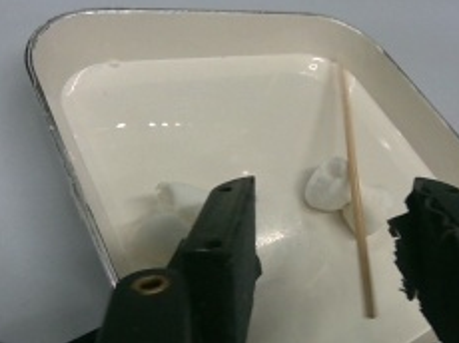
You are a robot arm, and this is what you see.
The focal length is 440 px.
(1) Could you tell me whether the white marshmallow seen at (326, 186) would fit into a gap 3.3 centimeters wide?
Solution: yes
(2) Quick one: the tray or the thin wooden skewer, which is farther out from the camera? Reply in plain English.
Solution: That would be the thin wooden skewer.
